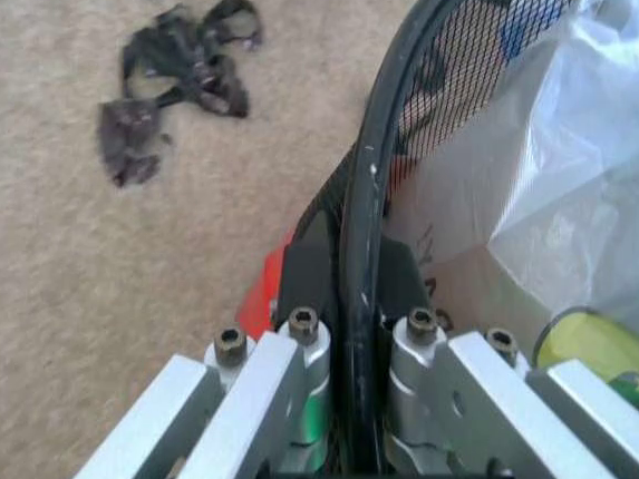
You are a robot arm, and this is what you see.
Checking: how far is the spot at x=297, y=2 from my camera right now (mm)? Use a full sentence.
=> Judging by eye, the spot at x=297, y=2 is 439 millimeters from the camera.
Tell me the distance between the camera and the spot at x=243, y=198. Measure in mm. Use a full sentence.
=> Seen from the camera, the spot at x=243, y=198 lies at a depth of 353 millimeters.
Please tell me whether the spot at x=26, y=333 or the spot at x=250, y=143 is farther from the camera. Use a full sentence.
=> Between the spot at x=250, y=143 and the spot at x=26, y=333, the one that lies farther from the camera is the spot at x=250, y=143.
Where along the depth axis is the spot at x=165, y=81, counting from the camera (mm)? Use a full sentence.
=> The spot at x=165, y=81 is at a depth of 342 millimeters.
Find the distance between the spot at x=243, y=198 and the spot at x=41, y=147. Measure in mm. Use a full sentence.
=> As the crow flies, the spot at x=243, y=198 to the spot at x=41, y=147 is 169 millimeters.
Can you estimate how far the spot at x=26, y=333 is from the spot at x=165, y=81 (mm)? Use a full sentence.
=> A straight line from the spot at x=165, y=81 to the spot at x=26, y=333 would be 198 millimeters long.
Estimate the distance from the camera to the spot at x=41, y=147. Measure in mm. Use a full sentence.
=> The camera is separated from the spot at x=41, y=147 by 286 millimeters.
Guess how far the spot at x=40, y=196 is from the lens. Measure in mm. Use a full sentence.
=> The spot at x=40, y=196 sits 277 millimeters from the camera.
